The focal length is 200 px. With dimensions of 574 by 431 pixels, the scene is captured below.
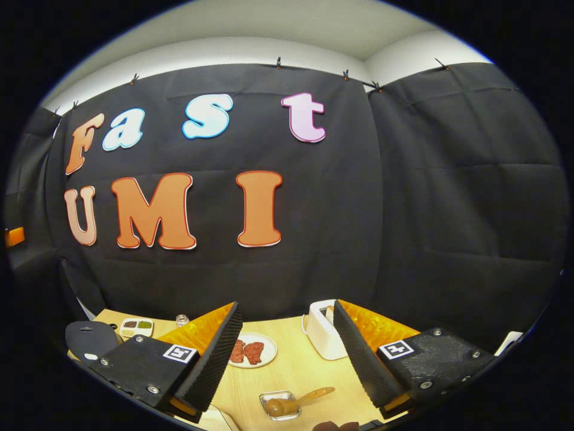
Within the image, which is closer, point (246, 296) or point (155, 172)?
point (155, 172)

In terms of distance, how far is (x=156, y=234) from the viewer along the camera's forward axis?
57.1 centimetres

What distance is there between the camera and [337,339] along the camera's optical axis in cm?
37.8

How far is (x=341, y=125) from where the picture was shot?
733 mm

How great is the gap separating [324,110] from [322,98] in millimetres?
79

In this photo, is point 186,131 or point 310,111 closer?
point 186,131

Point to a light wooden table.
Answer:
(299, 372)

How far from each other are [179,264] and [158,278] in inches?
5.17

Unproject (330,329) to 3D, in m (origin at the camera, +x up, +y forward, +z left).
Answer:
(-0.335, 0.406, -0.117)

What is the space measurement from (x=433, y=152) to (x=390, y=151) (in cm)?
23.4

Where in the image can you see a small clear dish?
(266, 397)

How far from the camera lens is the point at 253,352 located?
0.445 metres

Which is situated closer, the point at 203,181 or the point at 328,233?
the point at 203,181

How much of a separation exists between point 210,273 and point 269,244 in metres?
0.257

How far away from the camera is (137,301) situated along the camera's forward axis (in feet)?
1.859

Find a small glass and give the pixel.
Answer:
(182, 319)

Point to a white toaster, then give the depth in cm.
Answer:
(324, 336), 40.6 cm

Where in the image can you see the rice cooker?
(89, 339)

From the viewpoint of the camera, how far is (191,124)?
0.567 meters

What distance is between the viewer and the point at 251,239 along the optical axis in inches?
26.45

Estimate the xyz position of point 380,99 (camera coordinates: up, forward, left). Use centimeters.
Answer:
(69.3, 73.9, -49.5)

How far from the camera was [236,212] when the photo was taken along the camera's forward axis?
2.136 feet
